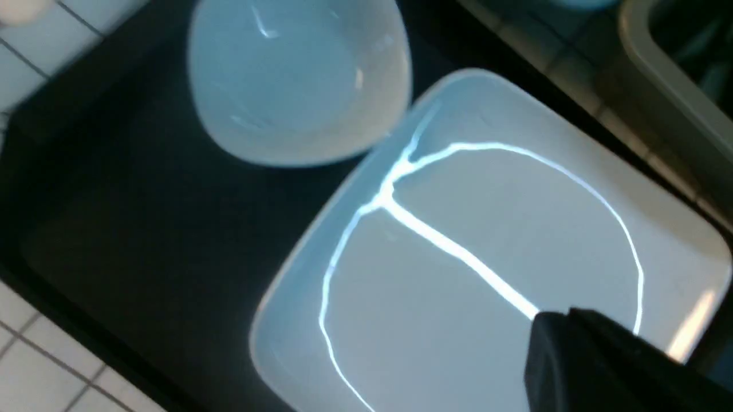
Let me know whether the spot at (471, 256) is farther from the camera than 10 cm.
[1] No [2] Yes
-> [2] Yes
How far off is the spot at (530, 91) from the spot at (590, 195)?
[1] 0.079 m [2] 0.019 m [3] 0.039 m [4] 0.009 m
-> [1] 0.079 m
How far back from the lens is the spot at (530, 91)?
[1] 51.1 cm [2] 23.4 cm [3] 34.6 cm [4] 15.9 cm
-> [3] 34.6 cm
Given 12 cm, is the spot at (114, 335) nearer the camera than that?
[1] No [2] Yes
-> [1] No
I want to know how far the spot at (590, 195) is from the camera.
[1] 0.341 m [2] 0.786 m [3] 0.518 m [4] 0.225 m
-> [1] 0.341 m
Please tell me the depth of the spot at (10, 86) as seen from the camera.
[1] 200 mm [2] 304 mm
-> [2] 304 mm
